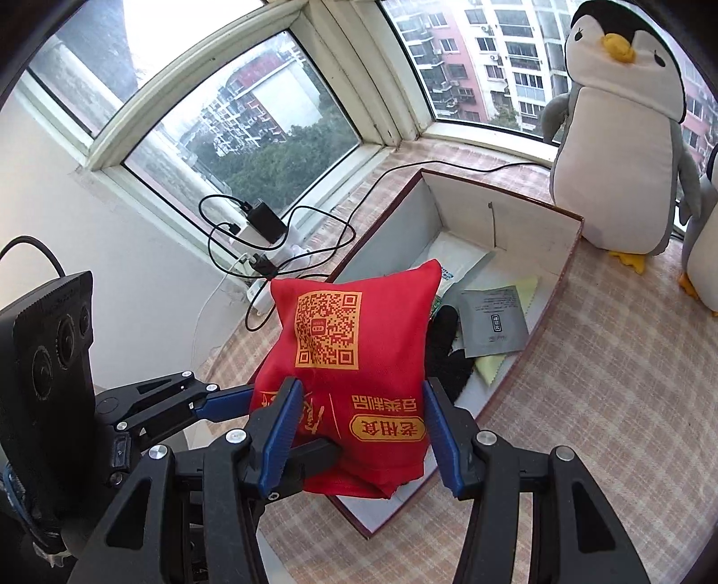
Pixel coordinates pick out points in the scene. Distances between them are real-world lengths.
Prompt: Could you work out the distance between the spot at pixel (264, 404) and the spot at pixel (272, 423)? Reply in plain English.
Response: I'd say 4.7cm.

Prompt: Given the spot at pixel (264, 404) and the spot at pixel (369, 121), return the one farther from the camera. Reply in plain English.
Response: The spot at pixel (369, 121) is deeper.

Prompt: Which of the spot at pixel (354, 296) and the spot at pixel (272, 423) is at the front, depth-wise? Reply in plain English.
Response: Pretty sure it's the spot at pixel (272, 423).

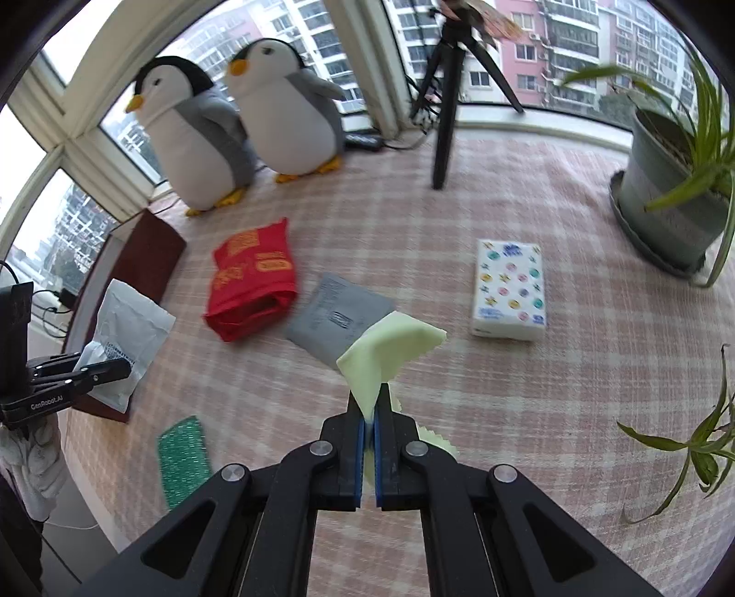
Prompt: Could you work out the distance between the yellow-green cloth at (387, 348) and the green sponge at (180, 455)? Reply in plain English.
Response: I'd say 25.7cm.

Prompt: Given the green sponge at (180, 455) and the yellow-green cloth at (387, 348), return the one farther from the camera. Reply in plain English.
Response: The green sponge is deeper.

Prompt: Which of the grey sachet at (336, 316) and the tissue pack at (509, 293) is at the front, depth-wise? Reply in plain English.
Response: Pretty sure it's the tissue pack.

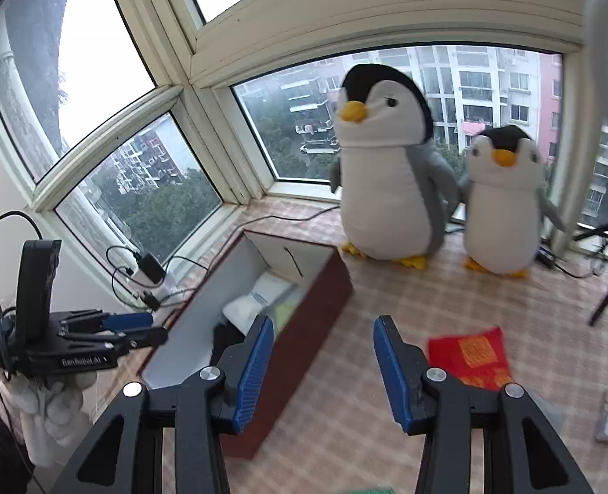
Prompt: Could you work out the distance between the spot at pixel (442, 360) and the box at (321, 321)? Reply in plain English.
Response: I'd say 16.6cm.

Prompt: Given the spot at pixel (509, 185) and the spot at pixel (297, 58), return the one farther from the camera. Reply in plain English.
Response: The spot at pixel (297, 58) is deeper.

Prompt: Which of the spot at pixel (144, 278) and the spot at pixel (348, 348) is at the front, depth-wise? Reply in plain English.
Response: Pretty sure it's the spot at pixel (348, 348).

